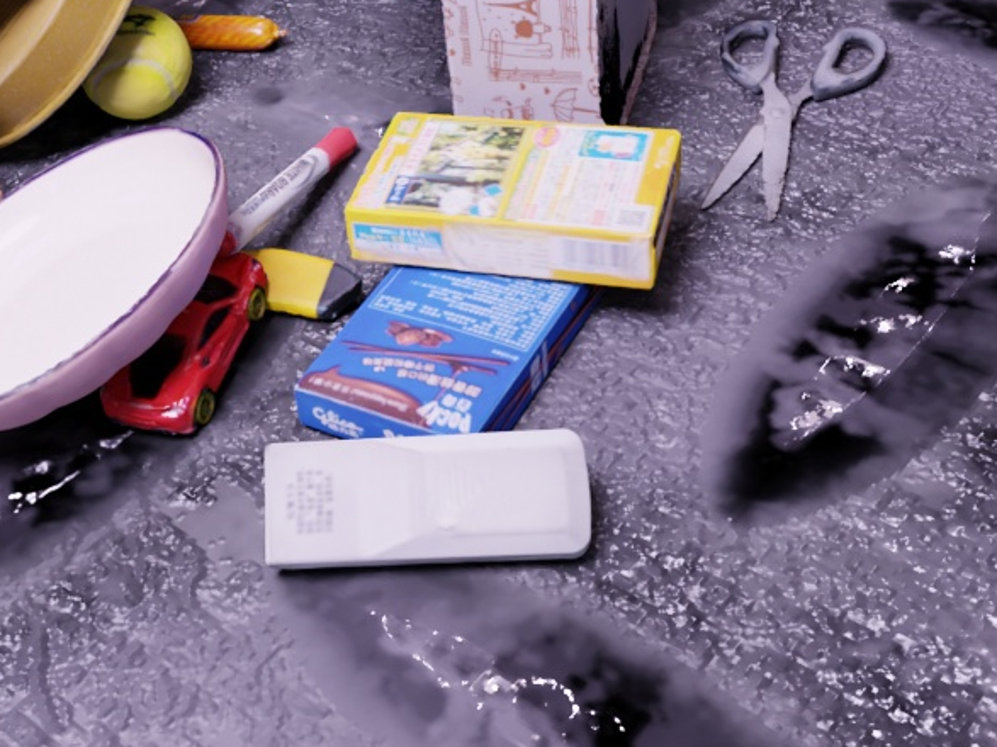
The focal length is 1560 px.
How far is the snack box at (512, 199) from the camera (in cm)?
71.9
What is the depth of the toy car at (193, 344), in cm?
70.9
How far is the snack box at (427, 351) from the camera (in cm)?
69.5
